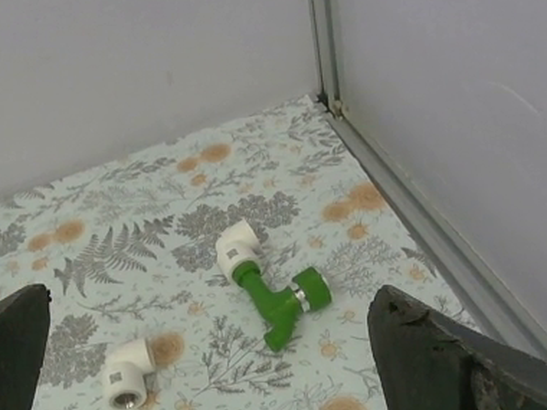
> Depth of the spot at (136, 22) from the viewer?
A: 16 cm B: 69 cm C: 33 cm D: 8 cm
B: 69 cm
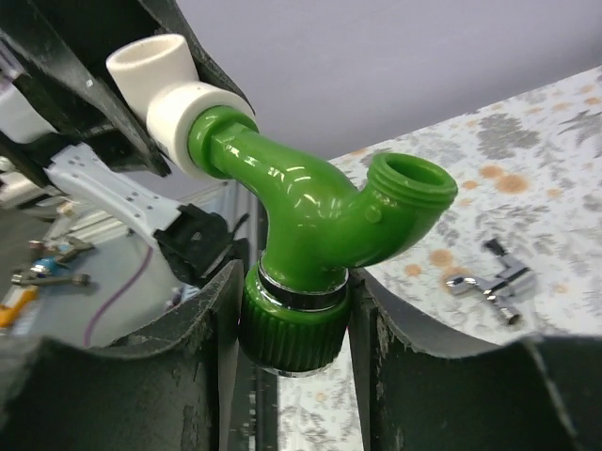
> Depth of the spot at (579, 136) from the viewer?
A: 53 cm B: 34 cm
A: 53 cm
